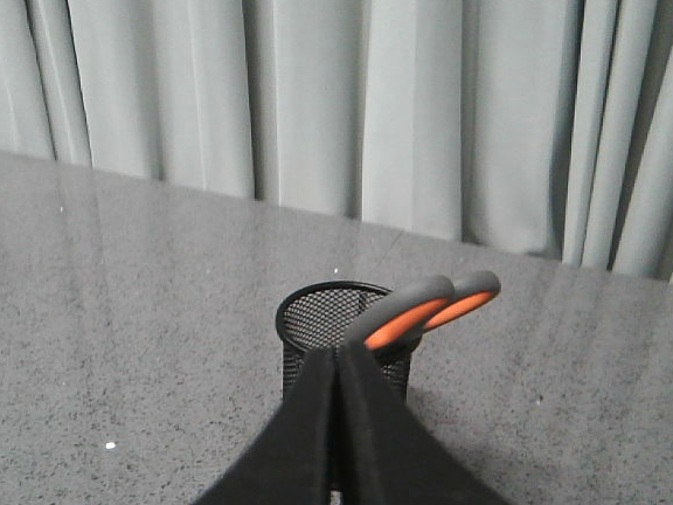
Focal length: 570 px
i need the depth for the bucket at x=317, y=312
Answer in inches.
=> Roughly 15.0 in
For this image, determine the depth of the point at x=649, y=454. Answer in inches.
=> Roughly 15.5 in
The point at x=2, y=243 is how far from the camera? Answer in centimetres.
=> Roughly 63.4 cm
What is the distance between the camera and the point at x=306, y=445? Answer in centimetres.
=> Roughly 7.8 cm
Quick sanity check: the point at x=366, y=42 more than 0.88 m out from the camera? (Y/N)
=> N
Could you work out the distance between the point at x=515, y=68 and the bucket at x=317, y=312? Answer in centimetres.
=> Roughly 41.0 cm
